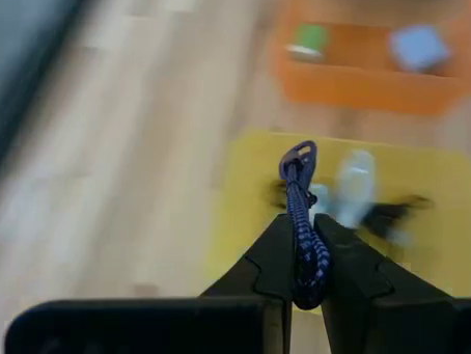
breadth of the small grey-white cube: 45 mm
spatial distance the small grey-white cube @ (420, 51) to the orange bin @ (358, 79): 87 mm
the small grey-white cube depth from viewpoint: 331 mm
